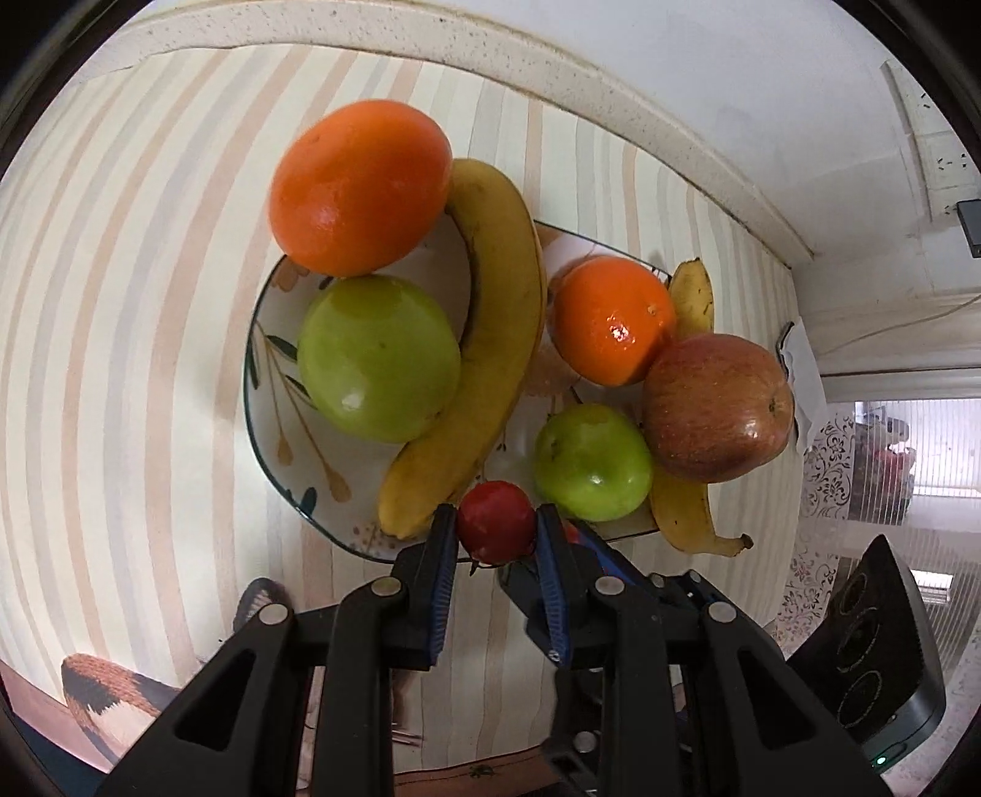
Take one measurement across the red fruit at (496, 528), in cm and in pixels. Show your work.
Real size ≈ 2.7 cm
Endpoints: (496, 480), (496, 566)
Size in pixels = 566 - 480 = 86 px
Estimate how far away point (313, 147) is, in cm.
7.7
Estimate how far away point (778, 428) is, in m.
0.117
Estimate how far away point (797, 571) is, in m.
0.447
